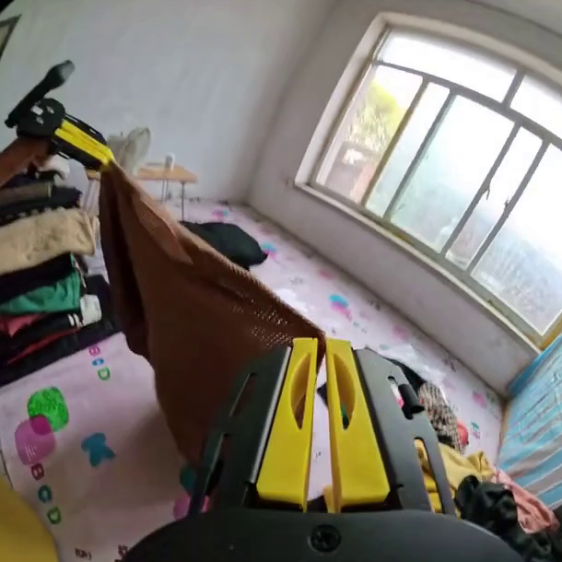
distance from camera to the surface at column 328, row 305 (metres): 1.88
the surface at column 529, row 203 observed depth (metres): 1.55
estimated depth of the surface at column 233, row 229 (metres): 2.05
